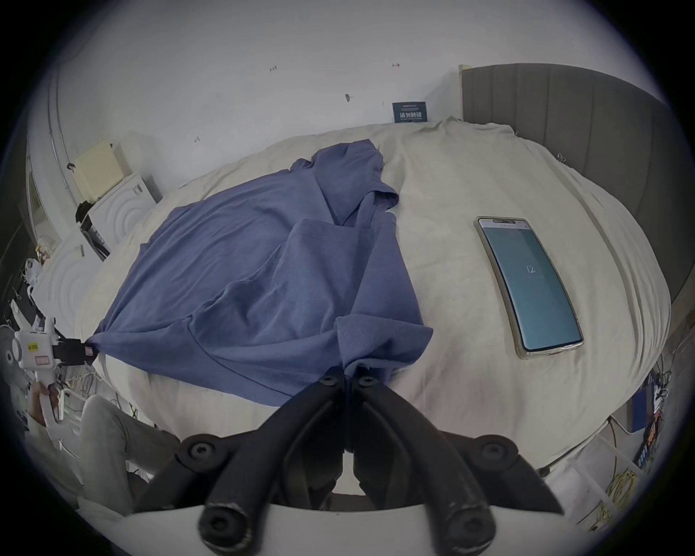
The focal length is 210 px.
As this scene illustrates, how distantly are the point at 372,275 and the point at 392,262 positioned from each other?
2.2 centimetres

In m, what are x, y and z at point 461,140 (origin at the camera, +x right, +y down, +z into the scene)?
(0.300, -0.362, 0.406)

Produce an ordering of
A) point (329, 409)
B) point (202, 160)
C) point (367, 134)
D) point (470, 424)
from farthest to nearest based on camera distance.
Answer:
point (202, 160), point (367, 134), point (470, 424), point (329, 409)

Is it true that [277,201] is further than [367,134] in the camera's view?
No

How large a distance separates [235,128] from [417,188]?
122.3 cm

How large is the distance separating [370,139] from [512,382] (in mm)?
643

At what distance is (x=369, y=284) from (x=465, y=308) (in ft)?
0.27

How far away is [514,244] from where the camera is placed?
169mm

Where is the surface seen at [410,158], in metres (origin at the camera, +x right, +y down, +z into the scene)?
(0.124, -0.237, 0.349)

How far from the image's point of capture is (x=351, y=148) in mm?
414

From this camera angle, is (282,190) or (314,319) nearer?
(314,319)

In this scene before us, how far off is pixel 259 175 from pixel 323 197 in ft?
1.07

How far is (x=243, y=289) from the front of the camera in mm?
188

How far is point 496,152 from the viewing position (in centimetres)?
32.7

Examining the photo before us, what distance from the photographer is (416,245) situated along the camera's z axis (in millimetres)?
202

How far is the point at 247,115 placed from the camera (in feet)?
2.71

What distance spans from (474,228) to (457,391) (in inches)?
6.91

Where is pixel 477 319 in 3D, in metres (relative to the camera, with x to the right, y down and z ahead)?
(0.102, 0.032, 0.140)

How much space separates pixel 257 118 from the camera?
84.9 centimetres

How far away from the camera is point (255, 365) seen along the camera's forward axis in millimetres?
149

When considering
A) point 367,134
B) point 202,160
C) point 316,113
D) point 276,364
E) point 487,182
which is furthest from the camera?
point 202,160

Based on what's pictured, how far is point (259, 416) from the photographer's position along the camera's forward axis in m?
0.13

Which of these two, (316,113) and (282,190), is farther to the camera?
(316,113)
